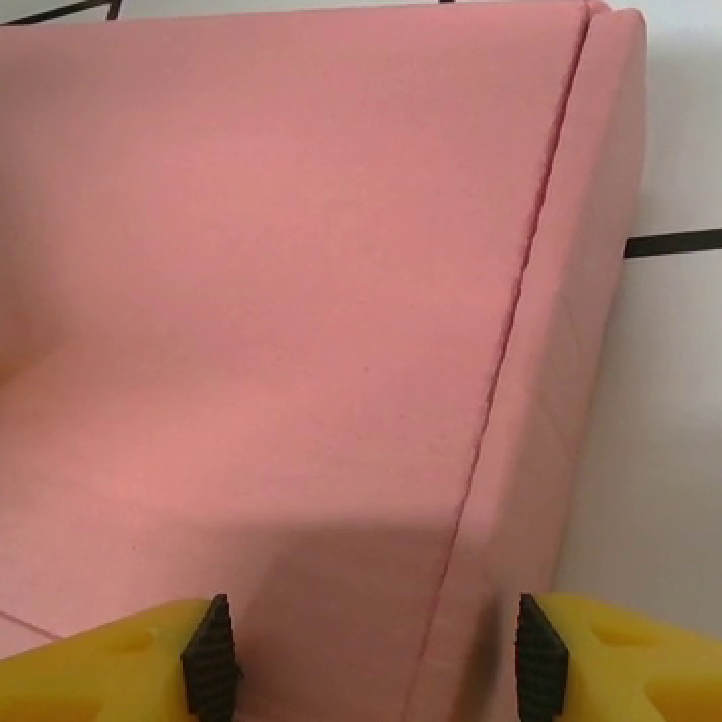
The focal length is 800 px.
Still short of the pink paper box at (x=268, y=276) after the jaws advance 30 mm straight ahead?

Yes

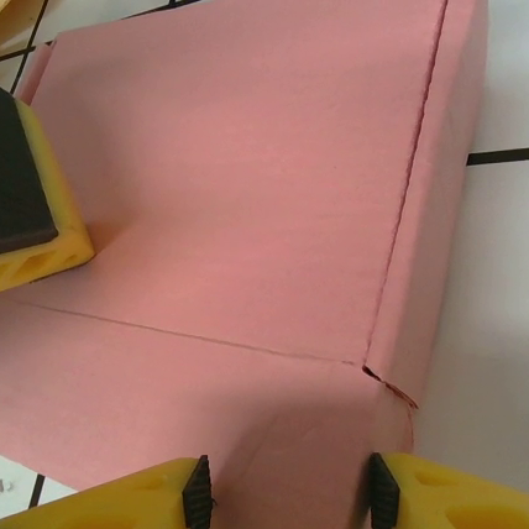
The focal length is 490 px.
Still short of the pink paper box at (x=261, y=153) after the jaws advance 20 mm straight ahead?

Yes

